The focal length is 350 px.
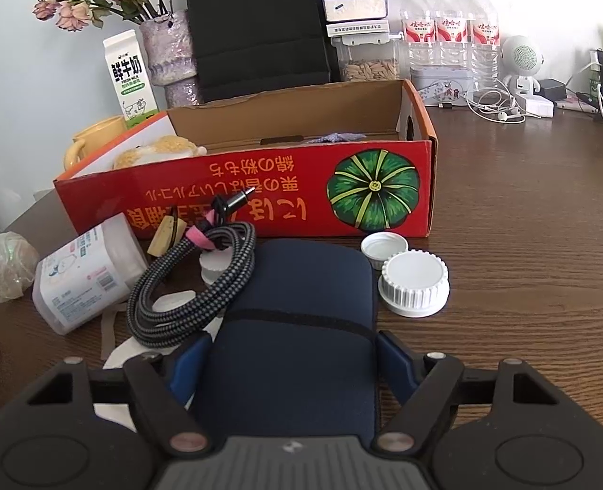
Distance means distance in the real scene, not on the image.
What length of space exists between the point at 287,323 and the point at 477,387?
75 millimetres

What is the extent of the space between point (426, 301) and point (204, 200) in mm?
166

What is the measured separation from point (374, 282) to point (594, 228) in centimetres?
20.5

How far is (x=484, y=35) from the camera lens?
489 mm

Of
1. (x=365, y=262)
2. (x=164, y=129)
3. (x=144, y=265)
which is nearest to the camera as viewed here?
(x=365, y=262)

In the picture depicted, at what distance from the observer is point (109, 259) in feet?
0.636

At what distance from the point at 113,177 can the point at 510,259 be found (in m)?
0.297

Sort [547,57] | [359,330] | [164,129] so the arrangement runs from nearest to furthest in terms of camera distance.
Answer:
[359,330]
[164,129]
[547,57]

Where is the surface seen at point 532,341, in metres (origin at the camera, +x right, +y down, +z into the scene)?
(0.120, 0.049, 0.149)

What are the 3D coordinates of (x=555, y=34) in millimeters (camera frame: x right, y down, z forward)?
(509, -424, 468)

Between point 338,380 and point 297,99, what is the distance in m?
0.371

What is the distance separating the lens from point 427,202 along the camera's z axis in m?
0.215

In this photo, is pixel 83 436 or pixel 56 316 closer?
pixel 83 436

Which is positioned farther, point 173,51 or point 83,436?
point 173,51

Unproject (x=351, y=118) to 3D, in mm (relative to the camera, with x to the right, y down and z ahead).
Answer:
(62, -155, 409)

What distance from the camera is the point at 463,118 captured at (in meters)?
0.455

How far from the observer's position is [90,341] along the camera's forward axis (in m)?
0.195

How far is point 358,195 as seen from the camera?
0.727 ft

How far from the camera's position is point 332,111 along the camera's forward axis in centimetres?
40.8

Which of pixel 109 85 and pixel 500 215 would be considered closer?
pixel 500 215

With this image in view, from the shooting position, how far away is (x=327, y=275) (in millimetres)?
156

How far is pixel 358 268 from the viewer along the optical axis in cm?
16.8

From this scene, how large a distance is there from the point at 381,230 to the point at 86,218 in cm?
26.1
